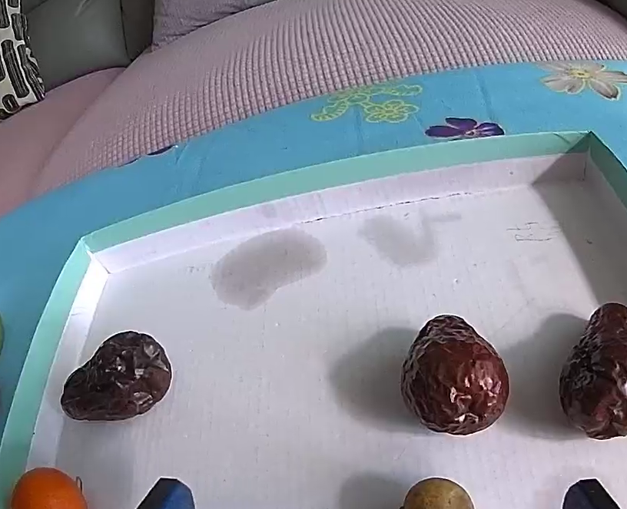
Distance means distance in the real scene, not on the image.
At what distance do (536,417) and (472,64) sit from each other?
338 mm

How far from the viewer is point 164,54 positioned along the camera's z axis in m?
0.612

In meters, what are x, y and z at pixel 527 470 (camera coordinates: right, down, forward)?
(0.069, 0.068, 0.129)

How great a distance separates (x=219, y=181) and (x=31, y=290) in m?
0.155

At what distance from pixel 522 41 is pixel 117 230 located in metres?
0.382

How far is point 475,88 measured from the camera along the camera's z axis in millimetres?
317

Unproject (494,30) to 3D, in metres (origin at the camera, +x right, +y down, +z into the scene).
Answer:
(0.165, -0.230, 0.404)

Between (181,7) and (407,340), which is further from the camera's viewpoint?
(181,7)

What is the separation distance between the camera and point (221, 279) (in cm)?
23.6

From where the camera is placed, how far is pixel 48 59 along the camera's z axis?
2.679 ft

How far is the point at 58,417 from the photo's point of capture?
0.201 meters

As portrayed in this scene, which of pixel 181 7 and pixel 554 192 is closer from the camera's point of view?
pixel 554 192

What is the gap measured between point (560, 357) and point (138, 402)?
0.547 ft

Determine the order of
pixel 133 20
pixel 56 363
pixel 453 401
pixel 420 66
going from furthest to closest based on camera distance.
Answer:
pixel 133 20, pixel 420 66, pixel 56 363, pixel 453 401

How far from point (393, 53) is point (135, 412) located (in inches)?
14.57

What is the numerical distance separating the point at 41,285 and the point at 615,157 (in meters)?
0.353

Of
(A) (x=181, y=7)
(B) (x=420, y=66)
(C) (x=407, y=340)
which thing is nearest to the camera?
(C) (x=407, y=340)

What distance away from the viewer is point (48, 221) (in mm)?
356

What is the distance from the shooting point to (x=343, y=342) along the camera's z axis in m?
0.187

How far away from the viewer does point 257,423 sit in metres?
0.170

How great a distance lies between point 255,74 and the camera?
0.439m

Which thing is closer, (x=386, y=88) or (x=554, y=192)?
(x=554, y=192)

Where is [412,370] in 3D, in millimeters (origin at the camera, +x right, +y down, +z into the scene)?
(31, 36, 143)
